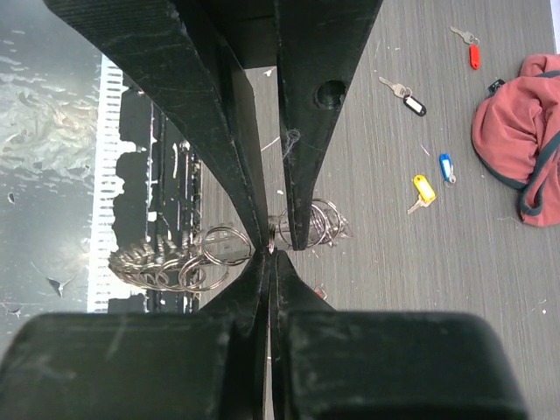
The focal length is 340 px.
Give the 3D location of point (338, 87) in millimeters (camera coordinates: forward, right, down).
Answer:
(85, 16, -31)

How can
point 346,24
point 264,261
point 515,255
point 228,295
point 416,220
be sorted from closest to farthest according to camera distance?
point 346,24 < point 228,295 < point 264,261 < point 416,220 < point 515,255

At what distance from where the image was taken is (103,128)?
459 mm

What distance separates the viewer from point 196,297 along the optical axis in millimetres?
462

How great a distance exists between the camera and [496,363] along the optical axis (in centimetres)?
3.2

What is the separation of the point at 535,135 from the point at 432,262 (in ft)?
0.938

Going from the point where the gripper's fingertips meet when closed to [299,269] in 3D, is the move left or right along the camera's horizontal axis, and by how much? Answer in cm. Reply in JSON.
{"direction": "right", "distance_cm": 3.8}

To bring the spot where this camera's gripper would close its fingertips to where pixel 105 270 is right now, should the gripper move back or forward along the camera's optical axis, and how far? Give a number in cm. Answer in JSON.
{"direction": "forward", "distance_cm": 28.7}

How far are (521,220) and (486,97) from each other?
0.775ft

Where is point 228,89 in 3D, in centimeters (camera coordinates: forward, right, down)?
(9.2, -1.2, -3.3)

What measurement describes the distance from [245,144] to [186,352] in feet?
0.282

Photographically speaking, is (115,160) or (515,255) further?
(515,255)

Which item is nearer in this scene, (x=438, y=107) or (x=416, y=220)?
(x=416, y=220)

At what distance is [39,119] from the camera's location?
44.1cm

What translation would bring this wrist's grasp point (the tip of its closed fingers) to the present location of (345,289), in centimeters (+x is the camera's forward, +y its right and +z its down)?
(36.5, 10.7, 9.4)

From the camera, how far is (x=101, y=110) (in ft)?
1.514

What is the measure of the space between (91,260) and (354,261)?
1.202 feet

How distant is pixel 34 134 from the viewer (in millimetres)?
437

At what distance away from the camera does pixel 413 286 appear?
0.543m

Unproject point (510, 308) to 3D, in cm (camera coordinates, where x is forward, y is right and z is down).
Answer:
(58.2, 40.3, 16.2)

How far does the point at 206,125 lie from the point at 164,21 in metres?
0.032

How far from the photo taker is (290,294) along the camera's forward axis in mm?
92

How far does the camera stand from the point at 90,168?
0.448 meters

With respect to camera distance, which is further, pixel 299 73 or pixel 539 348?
pixel 539 348

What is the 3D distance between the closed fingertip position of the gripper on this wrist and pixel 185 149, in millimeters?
373

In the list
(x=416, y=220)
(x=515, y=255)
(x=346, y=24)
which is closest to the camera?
(x=346, y=24)

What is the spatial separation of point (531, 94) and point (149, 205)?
652mm
